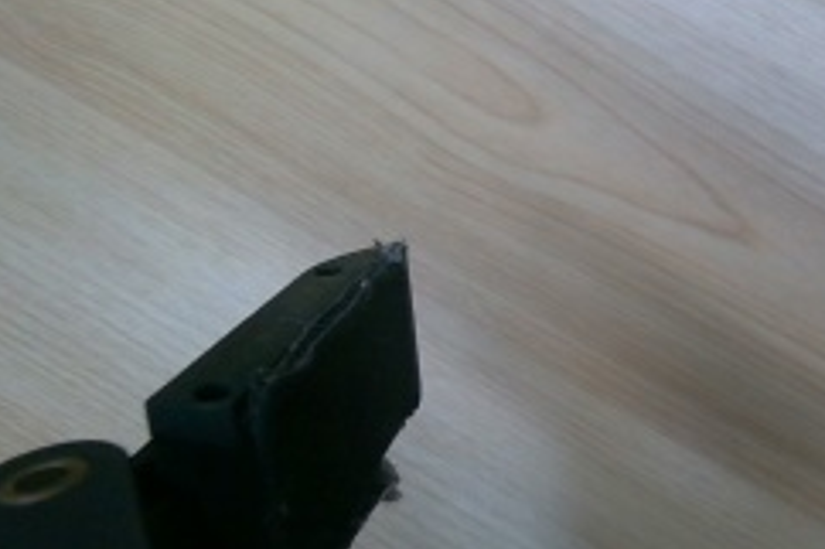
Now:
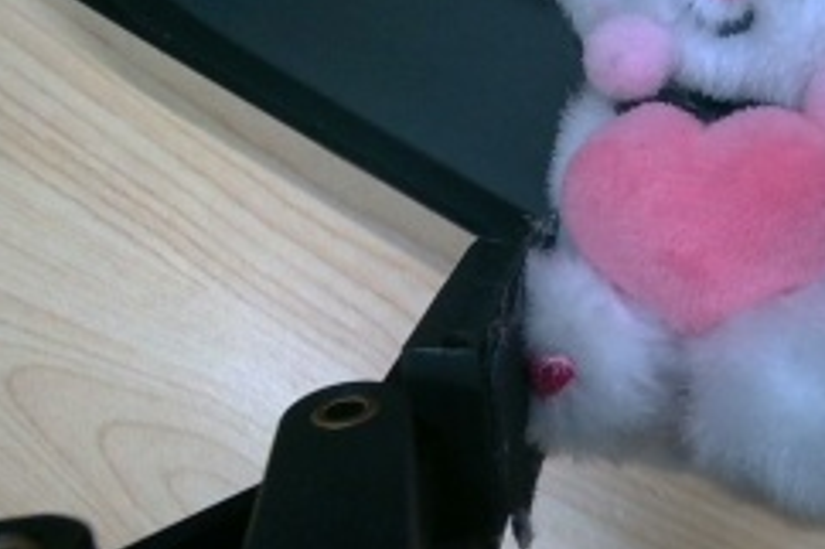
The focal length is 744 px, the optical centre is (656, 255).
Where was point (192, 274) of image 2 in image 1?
out of view
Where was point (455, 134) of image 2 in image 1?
out of view
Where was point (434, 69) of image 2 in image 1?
out of view
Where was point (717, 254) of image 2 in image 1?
out of view
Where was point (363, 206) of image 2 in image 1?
out of view
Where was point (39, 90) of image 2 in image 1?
out of view
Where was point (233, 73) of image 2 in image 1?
out of view
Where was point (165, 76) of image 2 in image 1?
out of view
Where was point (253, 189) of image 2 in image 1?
out of view
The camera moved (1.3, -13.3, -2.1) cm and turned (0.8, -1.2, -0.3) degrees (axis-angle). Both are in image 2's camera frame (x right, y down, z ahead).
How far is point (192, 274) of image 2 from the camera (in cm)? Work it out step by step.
Same point in image 1: out of view, so can't triangulate
Depth by eye ≈ 18.8 cm
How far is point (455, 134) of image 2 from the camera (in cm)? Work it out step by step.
Same point in image 1: out of view, so can't triangulate
Depth by eye ≈ 18.7 cm
